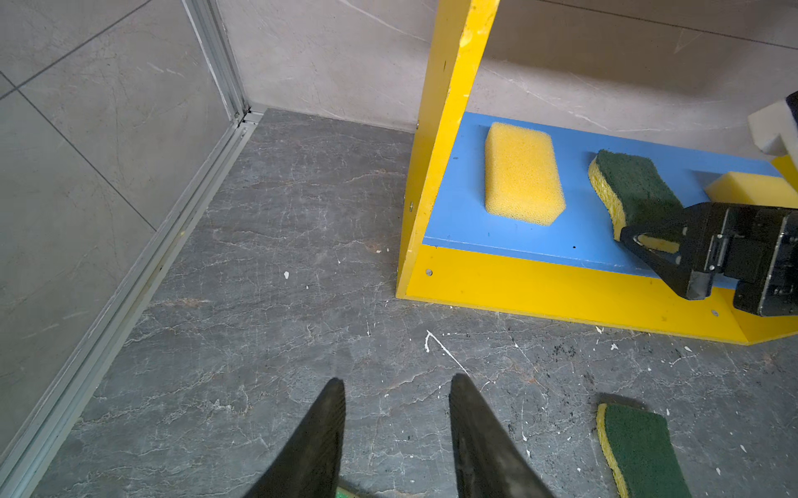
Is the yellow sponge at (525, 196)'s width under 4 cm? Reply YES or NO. NO
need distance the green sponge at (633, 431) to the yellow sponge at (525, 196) Roughly 27.6 cm in a straight line.
